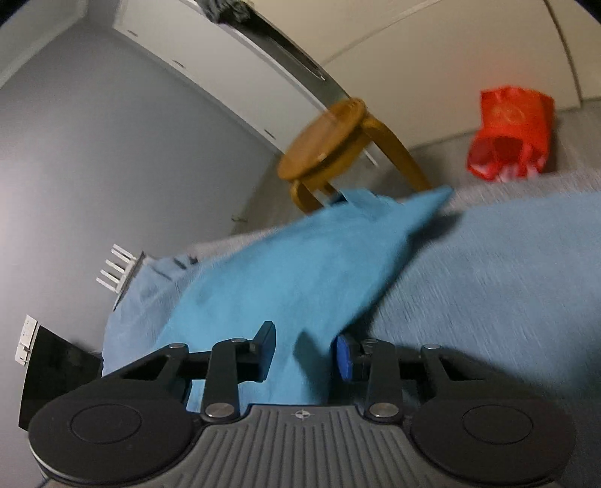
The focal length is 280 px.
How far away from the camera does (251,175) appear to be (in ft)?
7.749

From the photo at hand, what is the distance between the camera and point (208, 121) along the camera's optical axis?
2.172 metres

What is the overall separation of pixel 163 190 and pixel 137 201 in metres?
0.220

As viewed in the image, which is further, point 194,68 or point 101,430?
point 194,68

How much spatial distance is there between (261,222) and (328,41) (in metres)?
1.338

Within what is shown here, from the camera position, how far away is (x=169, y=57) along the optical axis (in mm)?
1889

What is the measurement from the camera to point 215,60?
5.920ft

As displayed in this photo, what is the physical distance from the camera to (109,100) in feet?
5.361

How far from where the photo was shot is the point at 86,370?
1.324 meters

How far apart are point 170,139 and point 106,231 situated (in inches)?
34.79

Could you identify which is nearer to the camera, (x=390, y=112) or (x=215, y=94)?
(x=390, y=112)

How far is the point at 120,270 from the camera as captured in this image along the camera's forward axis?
1.660 m

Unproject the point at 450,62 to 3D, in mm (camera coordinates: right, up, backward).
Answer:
(563, 755, -770)

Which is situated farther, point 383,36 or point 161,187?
point 161,187

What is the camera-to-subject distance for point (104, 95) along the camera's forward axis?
1.605m

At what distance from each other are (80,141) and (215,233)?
1.341 m

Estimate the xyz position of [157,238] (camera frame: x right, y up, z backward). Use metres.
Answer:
(-1.026, 0.167, -1.838)

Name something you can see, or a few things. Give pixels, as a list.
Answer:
- red bag (511,131)
- wooden stool (326,146)
- bed (506,282)
- jacket (282,270)
